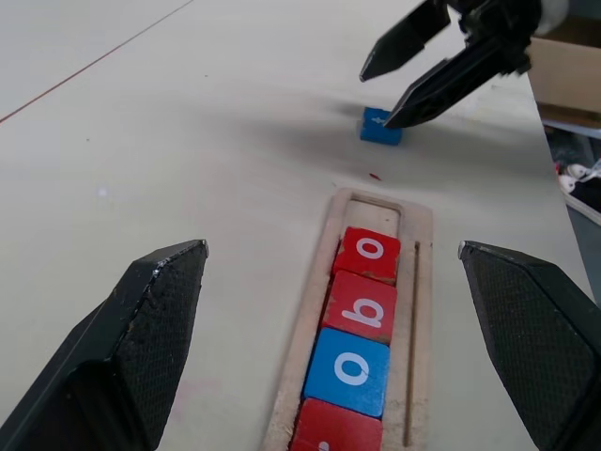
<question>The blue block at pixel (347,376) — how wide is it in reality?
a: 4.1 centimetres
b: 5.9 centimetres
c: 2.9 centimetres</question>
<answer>c: 2.9 centimetres</answer>
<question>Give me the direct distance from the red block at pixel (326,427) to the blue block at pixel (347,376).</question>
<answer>2.0 centimetres.</answer>
